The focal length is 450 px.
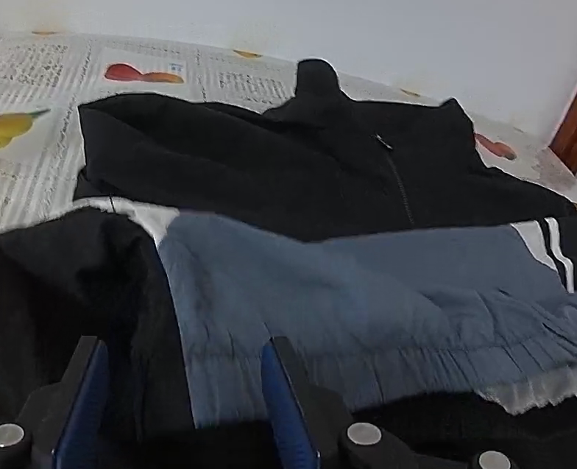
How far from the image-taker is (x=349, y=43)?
567 mm

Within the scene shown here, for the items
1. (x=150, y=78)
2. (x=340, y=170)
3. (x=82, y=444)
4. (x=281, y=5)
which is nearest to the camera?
(x=82, y=444)

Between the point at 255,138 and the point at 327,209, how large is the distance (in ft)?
0.26

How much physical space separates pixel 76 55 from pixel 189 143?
0.22m

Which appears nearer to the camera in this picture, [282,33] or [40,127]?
[40,127]

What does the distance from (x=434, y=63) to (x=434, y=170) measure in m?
0.27

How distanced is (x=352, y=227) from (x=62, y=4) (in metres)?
0.41

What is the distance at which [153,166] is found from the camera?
0.29 meters

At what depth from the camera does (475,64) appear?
626 mm

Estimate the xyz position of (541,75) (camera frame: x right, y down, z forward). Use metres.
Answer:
(0.449, -0.262, 0.663)

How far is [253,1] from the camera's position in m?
0.50

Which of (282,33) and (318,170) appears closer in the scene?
(318,170)

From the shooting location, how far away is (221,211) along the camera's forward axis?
293mm

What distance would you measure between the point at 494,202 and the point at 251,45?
0.34 meters

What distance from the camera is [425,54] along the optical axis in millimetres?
600

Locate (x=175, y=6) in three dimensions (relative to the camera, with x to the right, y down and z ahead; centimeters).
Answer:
(-12.3, -27.1, 48.0)

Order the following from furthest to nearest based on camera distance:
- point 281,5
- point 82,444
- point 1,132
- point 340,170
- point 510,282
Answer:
point 281,5
point 340,170
point 510,282
point 1,132
point 82,444

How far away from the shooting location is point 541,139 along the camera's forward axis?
29.87 inches

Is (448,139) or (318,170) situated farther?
(448,139)

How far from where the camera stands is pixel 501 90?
2.193 ft

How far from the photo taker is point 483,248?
1.179 feet

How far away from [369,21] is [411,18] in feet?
0.21

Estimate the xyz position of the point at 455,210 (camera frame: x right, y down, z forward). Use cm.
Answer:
(15.9, -2.2, 41.0)
